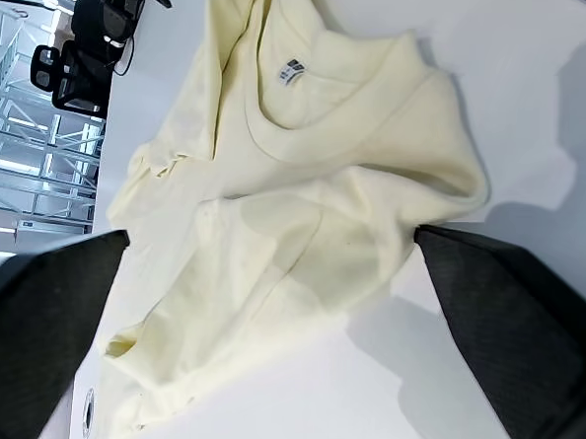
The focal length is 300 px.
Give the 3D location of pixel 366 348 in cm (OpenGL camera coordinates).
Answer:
(2.7, -4.8, -10.9)

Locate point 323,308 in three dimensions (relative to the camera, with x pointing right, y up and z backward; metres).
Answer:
(0.012, -0.035, -0.115)

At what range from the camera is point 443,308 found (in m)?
0.08

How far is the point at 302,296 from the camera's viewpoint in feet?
0.37

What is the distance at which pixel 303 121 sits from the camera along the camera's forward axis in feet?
0.51

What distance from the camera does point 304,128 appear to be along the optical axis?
151 mm

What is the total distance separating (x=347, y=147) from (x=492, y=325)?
8.4cm

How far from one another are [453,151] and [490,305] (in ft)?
0.16

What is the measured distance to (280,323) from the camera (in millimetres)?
115

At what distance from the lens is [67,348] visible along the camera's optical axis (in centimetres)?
6.9

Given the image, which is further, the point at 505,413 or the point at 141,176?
the point at 141,176

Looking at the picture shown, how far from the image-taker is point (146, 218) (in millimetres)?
335

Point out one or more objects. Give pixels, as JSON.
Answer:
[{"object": "black office chair", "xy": [62, 71]}]

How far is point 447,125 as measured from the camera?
9.5 cm

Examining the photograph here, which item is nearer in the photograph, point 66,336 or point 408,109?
point 66,336

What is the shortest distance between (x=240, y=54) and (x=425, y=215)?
19.7 cm

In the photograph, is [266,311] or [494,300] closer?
[494,300]

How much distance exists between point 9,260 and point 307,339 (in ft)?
0.34
